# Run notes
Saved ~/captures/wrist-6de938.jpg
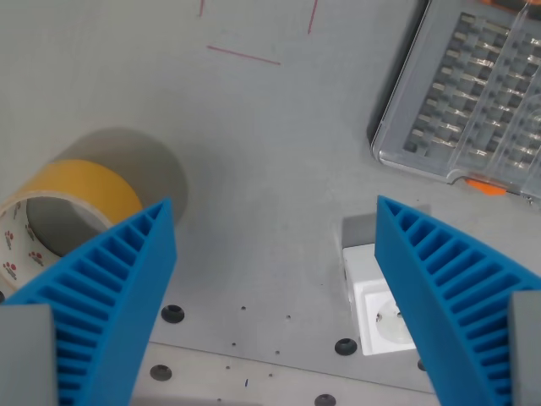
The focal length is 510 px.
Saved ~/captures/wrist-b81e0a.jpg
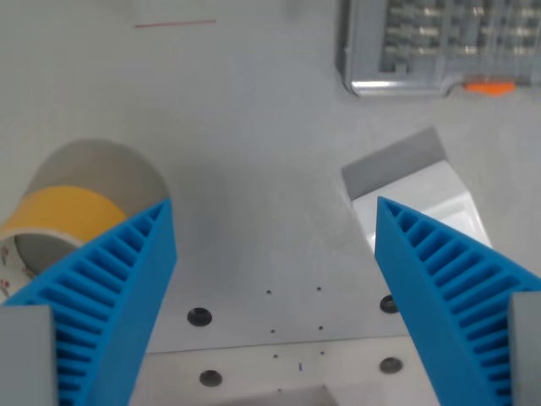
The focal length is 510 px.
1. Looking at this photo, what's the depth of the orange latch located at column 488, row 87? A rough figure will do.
28 cm
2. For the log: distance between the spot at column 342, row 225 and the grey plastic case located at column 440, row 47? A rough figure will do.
13 cm
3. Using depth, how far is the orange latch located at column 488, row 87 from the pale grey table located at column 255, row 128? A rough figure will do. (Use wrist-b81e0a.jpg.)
13 cm
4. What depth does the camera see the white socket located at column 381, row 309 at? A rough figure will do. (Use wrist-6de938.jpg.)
35 cm
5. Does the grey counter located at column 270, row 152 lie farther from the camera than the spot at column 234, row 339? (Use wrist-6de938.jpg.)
nope
